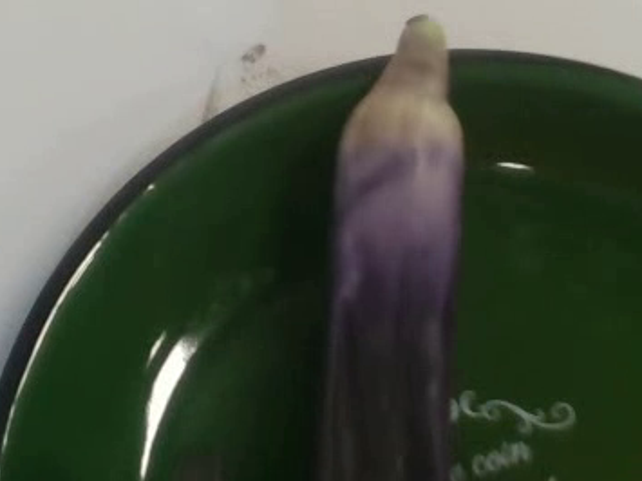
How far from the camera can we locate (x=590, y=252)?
279 mm

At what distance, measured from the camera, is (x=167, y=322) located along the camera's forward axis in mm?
261

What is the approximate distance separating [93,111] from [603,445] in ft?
0.507

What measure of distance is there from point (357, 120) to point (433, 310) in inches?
1.84

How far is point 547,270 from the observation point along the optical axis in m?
0.278

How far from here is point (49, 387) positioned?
0.241m

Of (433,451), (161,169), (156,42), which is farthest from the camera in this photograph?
(156,42)

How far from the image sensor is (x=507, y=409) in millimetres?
269

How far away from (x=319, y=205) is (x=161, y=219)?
40 mm

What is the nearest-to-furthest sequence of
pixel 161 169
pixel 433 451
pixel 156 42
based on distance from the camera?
pixel 433 451 < pixel 161 169 < pixel 156 42

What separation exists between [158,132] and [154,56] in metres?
0.022

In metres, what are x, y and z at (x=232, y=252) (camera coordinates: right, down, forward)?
(-0.022, 0.003, 0.265)

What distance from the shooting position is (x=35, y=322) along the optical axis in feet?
0.794

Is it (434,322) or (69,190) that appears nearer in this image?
(434,322)

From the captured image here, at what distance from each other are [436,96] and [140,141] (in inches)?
3.27

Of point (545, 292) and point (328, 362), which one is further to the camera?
point (545, 292)

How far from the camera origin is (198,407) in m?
0.262

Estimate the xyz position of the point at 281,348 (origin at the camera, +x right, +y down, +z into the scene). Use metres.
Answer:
(-0.010, 0.027, 0.268)

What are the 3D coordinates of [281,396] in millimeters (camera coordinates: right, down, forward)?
(-10, 38, 265)

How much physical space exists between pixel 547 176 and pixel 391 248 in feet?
0.202

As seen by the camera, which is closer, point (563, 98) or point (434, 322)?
point (434, 322)

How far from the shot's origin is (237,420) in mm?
263

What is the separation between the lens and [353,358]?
0.232 metres
